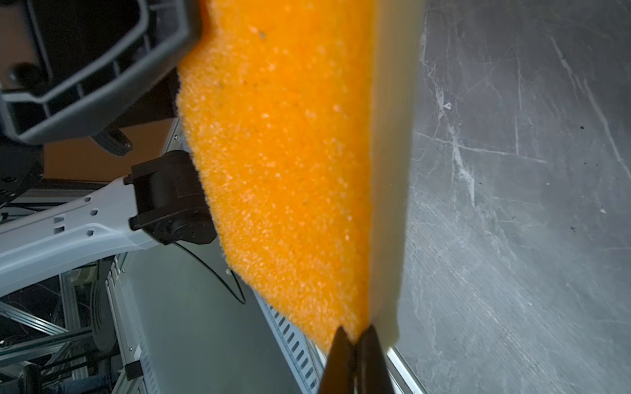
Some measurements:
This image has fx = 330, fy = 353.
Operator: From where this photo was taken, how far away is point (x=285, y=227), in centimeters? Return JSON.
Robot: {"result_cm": 10.1}
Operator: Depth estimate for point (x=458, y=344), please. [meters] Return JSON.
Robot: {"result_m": 0.278}
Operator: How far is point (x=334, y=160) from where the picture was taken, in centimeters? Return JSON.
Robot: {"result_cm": 7.4}
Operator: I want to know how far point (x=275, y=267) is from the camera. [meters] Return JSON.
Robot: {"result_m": 0.115}
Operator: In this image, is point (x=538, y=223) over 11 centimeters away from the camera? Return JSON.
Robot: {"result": true}
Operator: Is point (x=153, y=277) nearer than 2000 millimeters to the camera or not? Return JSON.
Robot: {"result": true}
